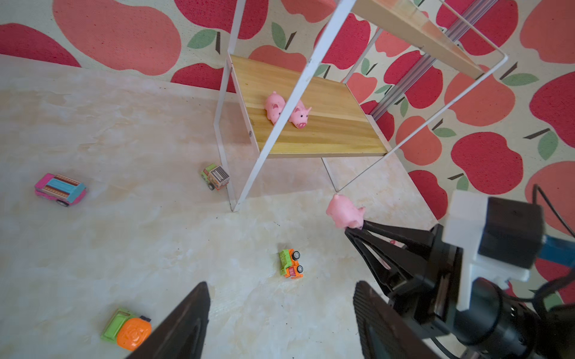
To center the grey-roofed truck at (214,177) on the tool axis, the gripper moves 11.8 cm to the left and 7.5 cm down.
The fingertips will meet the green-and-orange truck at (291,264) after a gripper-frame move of 1.7 cm to the right, 19.8 cm down and 18.6 cm forward.
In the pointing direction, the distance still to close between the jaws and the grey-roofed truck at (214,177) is 25.8 cm.
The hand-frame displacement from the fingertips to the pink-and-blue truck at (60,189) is 28.2 cm to the left, 4.2 cm down and 16.4 cm forward.
